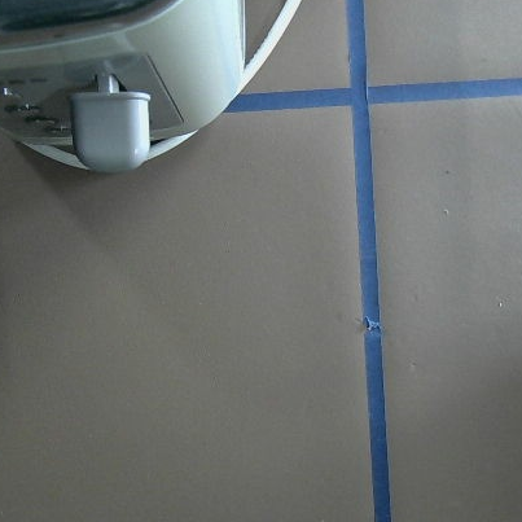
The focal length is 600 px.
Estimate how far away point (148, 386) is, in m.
0.358
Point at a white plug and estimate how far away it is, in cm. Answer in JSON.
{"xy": [109, 118], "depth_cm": 21.3}
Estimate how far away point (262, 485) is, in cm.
36.3
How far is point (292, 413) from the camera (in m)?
0.361
